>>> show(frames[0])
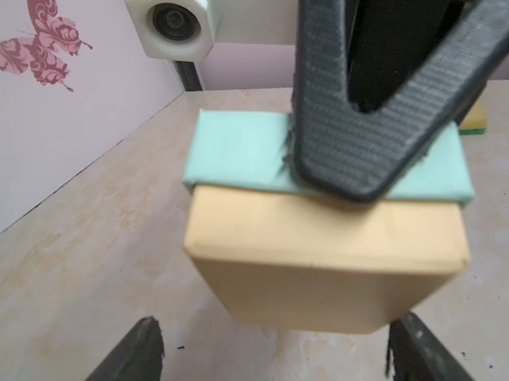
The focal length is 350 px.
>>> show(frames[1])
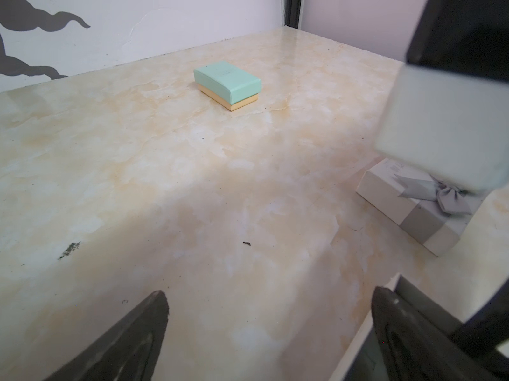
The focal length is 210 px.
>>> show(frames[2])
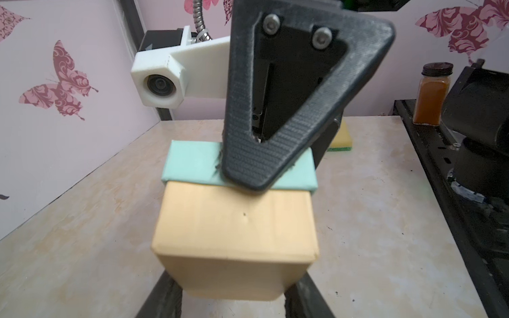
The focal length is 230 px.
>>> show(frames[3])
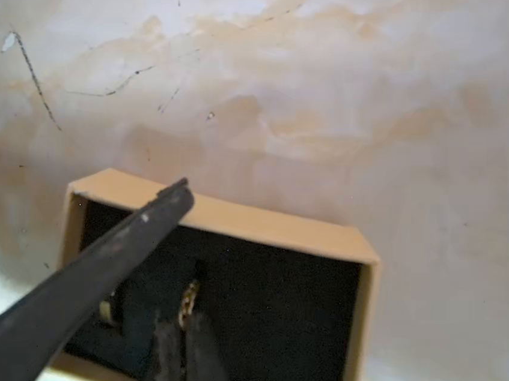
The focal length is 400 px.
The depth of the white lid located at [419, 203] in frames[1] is 0.151 metres.
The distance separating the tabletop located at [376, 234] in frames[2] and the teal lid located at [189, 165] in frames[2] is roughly 0.311 metres.
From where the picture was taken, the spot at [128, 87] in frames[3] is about 0.121 metres away.
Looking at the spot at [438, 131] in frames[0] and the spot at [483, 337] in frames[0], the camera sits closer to the spot at [438, 131] in frames[0].
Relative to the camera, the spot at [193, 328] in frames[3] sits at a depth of 0.092 metres.
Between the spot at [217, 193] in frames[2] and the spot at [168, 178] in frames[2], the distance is 0.018 metres.
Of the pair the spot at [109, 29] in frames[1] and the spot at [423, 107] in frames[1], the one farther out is the spot at [109, 29] in frames[1].
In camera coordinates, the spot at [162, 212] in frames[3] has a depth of 0.083 metres.
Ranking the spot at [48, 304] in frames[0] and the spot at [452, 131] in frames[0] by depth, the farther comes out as the spot at [48, 304] in frames[0].
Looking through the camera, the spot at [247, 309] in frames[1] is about 0.133 metres away.
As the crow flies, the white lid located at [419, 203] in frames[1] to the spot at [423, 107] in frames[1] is 0.141 metres.
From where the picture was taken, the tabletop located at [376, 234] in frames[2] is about 0.317 metres away.
